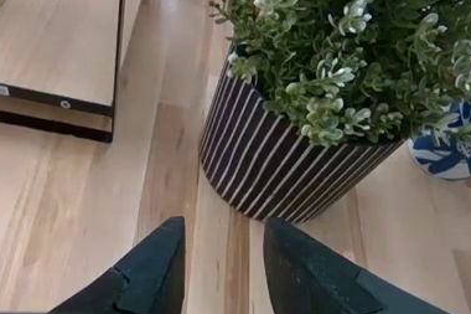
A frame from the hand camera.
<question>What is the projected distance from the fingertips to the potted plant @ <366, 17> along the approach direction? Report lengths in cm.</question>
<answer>roughly 9.0 centimetres</answer>
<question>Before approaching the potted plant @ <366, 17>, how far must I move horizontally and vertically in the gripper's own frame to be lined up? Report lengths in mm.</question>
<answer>right 65 millimetres, up 57 millimetres</answer>
